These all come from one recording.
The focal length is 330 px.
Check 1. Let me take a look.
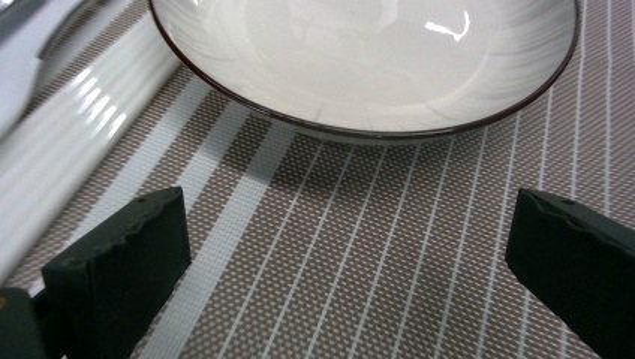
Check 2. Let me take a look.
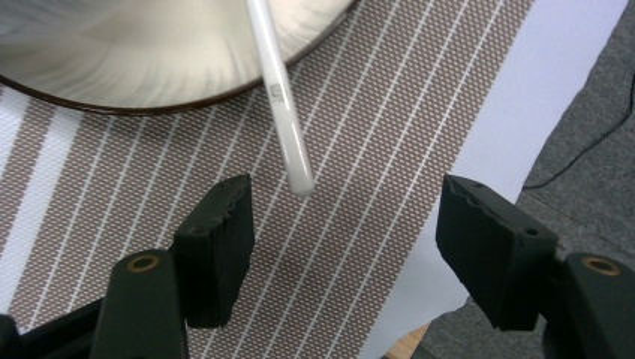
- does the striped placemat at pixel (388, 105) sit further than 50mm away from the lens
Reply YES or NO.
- YES
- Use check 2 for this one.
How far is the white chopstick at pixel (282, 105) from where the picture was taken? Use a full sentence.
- In camera coordinates, the white chopstick at pixel (282, 105) has a depth of 104mm.
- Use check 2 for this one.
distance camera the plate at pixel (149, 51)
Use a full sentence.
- The camera sees the plate at pixel (149, 51) at a depth of 126mm.
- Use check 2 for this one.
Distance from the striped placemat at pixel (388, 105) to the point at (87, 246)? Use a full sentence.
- The straight-line distance between the point at (87, 246) and the striped placemat at pixel (388, 105) is 145mm.
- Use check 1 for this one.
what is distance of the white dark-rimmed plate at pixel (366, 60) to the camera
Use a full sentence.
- The z-distance from the camera to the white dark-rimmed plate at pixel (366, 60) is 151mm.
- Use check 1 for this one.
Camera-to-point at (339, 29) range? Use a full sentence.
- From the lens, the point at (339, 29) is about 165mm away.
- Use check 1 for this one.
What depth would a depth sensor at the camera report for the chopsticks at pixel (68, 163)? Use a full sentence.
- The distance from the camera to the chopsticks at pixel (68, 163) is 125mm.
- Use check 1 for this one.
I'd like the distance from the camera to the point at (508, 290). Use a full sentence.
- The point at (508, 290) lies at roughly 113mm from the camera.
